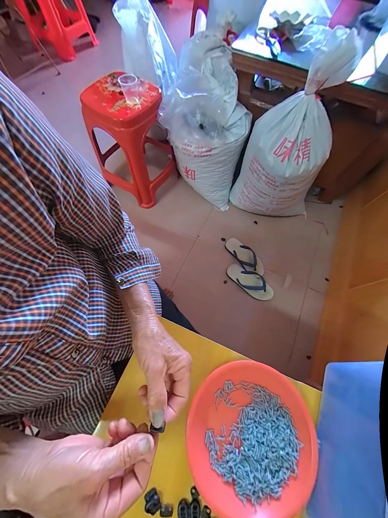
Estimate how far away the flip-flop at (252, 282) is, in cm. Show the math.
Edge pixels: (231, 264), (270, 299)
Physical size ≈ 25.4 cm
Size in pixels = √((270 - 231)² + (299 - 264)²) = 52 px
Focal length ≈ 190 px
Distance = focal length · physical size / size in pixels = 190 · 25.4 / 52 = 92.8 cm
